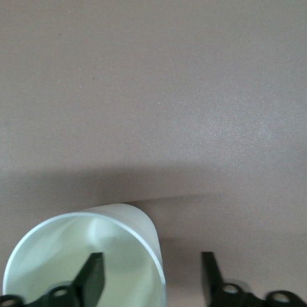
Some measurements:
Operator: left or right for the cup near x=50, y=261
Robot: Left
